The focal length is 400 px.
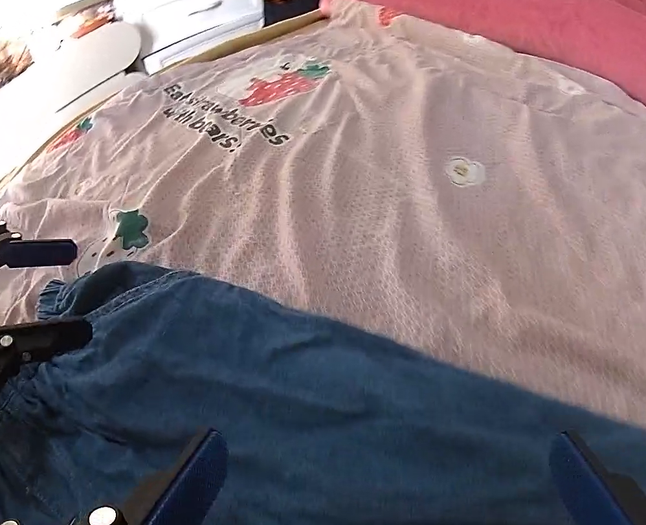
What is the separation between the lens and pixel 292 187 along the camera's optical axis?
0.278 meters

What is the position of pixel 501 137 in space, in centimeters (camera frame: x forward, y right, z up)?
(29.5, 14.2, 10.9)

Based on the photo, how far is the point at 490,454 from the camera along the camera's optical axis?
13.1cm

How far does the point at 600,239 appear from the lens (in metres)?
0.210

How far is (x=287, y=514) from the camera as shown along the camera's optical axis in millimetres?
131

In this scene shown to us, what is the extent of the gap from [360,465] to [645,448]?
0.126m

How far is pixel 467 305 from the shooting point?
0.194m

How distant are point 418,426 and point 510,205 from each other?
6.65 inches

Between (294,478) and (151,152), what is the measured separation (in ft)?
1.110

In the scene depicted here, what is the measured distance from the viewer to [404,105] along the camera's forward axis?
34.2 centimetres

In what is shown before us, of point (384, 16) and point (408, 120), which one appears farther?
point (384, 16)

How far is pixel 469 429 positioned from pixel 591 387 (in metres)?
0.071

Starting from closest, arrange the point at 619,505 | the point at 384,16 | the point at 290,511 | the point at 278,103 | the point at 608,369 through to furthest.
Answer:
1. the point at 619,505
2. the point at 290,511
3. the point at 608,369
4. the point at 278,103
5. the point at 384,16

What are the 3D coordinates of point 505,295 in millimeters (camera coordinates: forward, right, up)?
(195, 96, -16)

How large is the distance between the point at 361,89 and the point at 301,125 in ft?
0.289

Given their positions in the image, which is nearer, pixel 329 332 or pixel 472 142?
pixel 329 332

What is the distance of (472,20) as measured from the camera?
1.485 ft

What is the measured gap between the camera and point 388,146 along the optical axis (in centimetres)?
30.1

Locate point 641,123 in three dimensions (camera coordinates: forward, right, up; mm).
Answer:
(290, 309, 160)

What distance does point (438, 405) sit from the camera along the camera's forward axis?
5.83 inches

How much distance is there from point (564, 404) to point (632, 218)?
164mm

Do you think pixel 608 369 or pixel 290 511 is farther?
pixel 608 369

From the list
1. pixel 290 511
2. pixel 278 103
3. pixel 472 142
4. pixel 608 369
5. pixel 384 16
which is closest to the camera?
pixel 290 511
